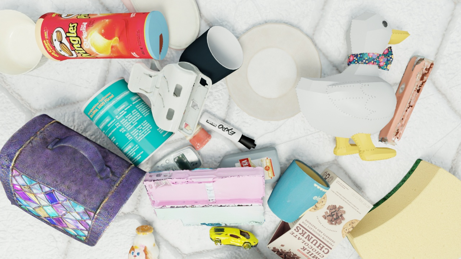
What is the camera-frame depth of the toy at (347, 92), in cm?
60.6
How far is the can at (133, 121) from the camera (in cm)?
62.8
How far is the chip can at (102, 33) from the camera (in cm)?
58.5
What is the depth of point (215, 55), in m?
0.571
